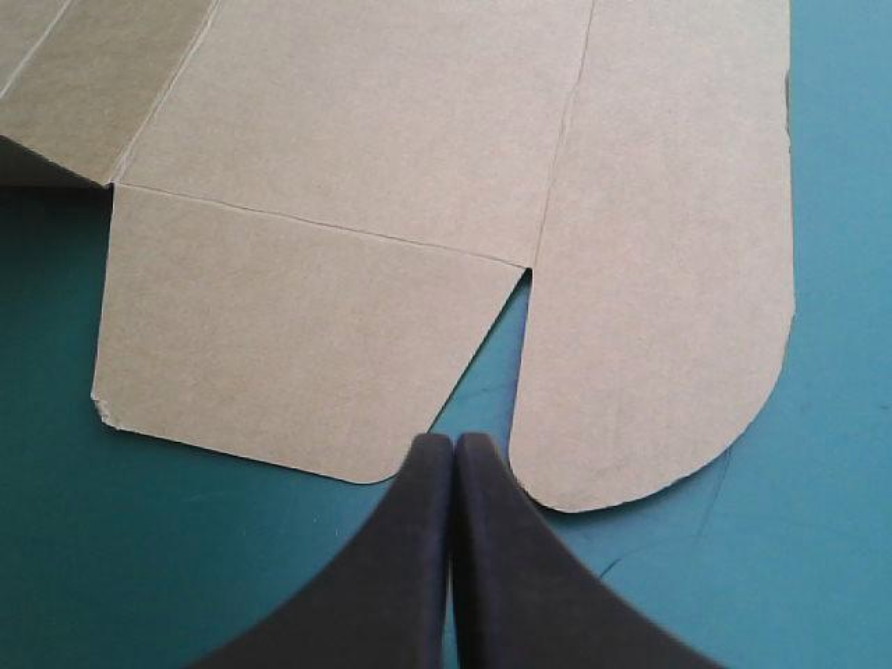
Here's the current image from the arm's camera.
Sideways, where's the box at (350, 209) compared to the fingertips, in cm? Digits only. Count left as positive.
3.8
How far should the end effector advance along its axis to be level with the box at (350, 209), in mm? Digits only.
154
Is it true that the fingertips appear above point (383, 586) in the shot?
yes
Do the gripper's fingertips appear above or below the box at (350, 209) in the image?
below
